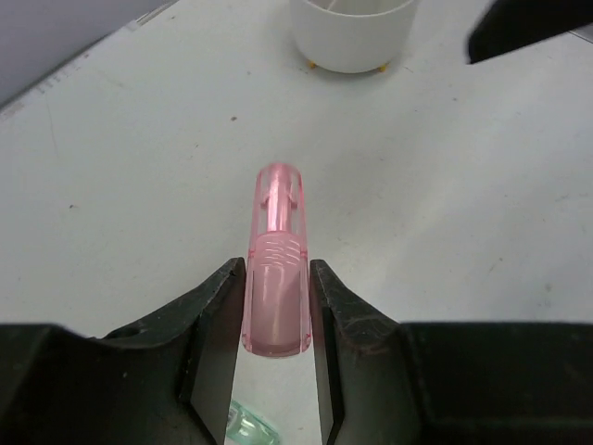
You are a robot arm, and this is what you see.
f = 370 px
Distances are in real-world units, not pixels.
As the crow flies, the point at <258, 315> to the point at <564, 311> is 33.8 centimetres.
The range from the camera to the point at <480, 313> is 33.8 centimetres.
Comparing the point at <518, 301> with the point at <258, 315>, the object at greater depth is the point at <518, 301>.
From the lens, the point at <79, 331> is about 34.4 centimetres away.
The direct distance between the point at <518, 301> and the point at <517, 209> works out to 9.8 centimetres.
